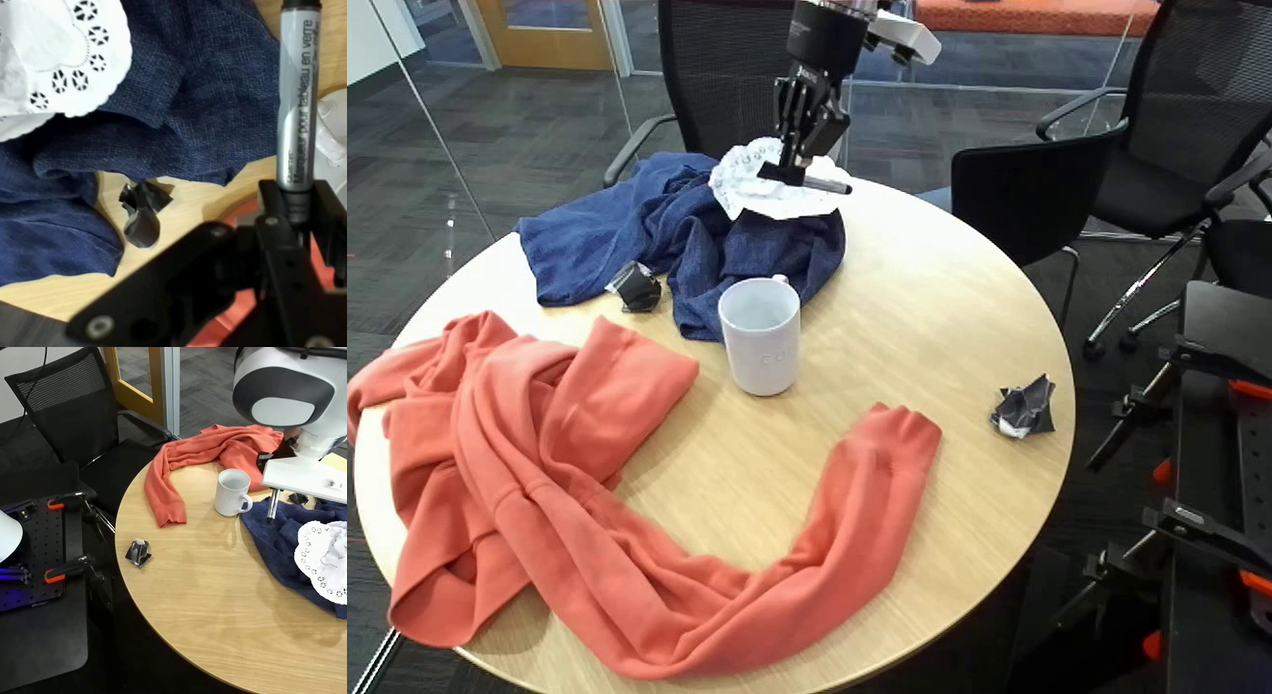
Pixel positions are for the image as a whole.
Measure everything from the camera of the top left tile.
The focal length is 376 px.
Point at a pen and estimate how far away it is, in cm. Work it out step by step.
Pixel: (299, 97)
Edges: (279, 101), (316, 103)
Span in the image = √((316 - 279)² + (103 - 101)²) = 37 px
Real span ≈ 1.4 cm
Depth = focal length × real span / span in the image = 376 × 1.4 / 37 = 14.2 cm
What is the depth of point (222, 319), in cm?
48.7
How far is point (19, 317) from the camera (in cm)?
174.9
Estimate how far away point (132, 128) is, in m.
0.34
